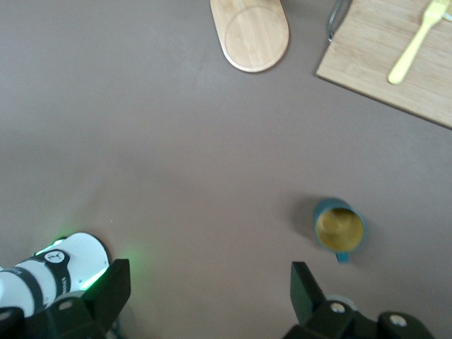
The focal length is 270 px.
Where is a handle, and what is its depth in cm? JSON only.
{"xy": [400, 68], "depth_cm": 47.8}
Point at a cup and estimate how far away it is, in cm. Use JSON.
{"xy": [340, 226], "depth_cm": 52.4}
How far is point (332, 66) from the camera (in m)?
0.511
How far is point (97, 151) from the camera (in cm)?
67.5
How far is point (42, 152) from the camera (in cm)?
71.7
